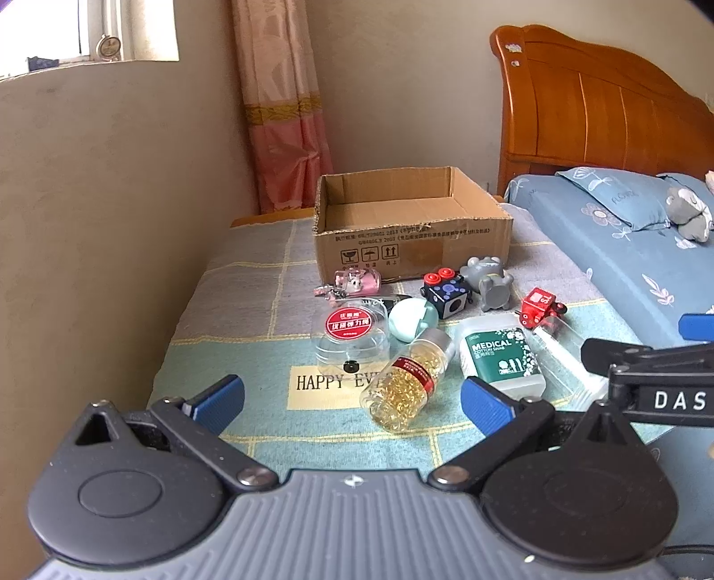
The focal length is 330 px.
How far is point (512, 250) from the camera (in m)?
0.47
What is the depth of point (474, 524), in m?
0.04
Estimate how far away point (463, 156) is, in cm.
125.8
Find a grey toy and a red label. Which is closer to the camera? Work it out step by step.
Grey toy: pixel (484, 275), depth ≈ 37.3 cm
Red label: pixel (348, 323), depth ≈ 31.6 cm
Compare the depths: 31.6 < 37.3
Closer to the camera: red label
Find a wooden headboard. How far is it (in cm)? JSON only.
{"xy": [579, 103], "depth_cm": 92.9}
